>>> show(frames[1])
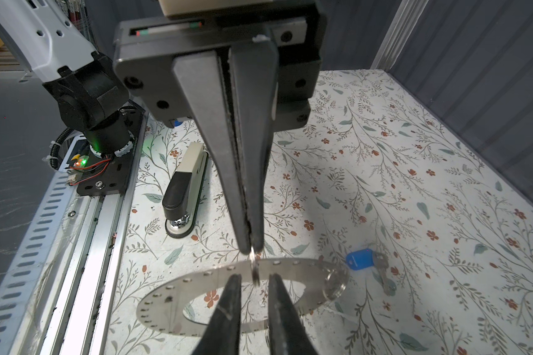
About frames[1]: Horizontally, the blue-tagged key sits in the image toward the right.
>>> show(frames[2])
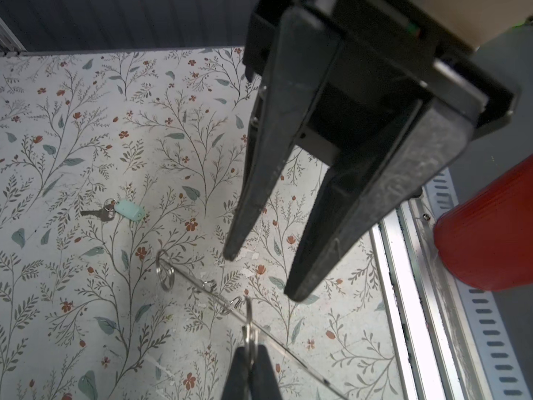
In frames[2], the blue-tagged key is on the left.
